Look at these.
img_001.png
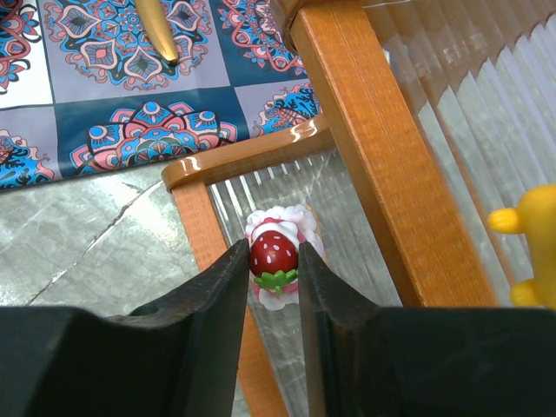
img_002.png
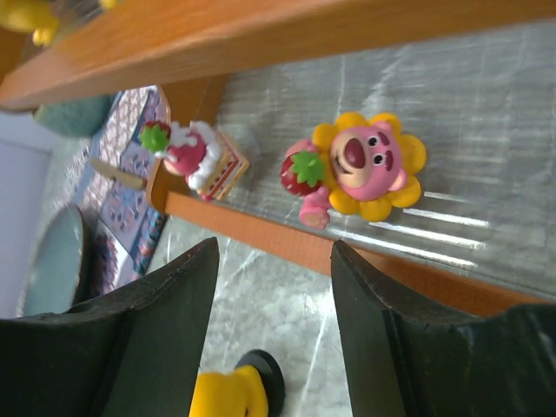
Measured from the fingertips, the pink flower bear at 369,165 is 58 mm away.
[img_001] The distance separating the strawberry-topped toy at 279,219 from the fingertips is 21 mm.
